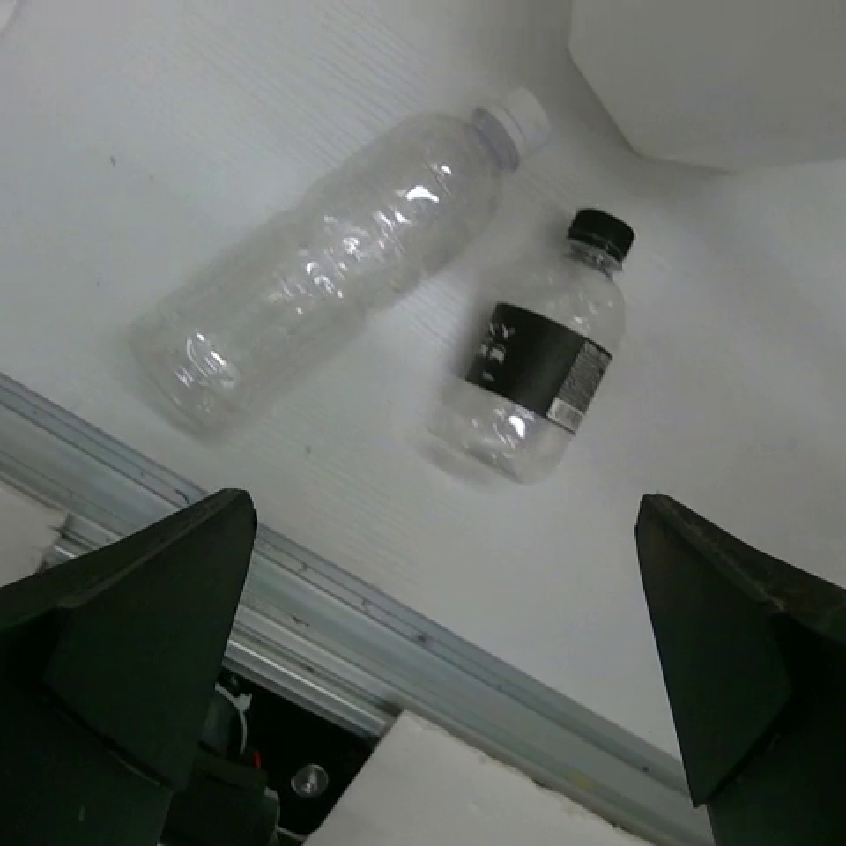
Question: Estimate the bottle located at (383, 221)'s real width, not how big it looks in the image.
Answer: 0.067 metres.

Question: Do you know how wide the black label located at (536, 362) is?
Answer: 0.057 metres.

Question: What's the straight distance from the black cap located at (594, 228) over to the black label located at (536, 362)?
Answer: 0.073 metres.

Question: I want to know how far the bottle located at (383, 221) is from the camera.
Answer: 0.341 metres.

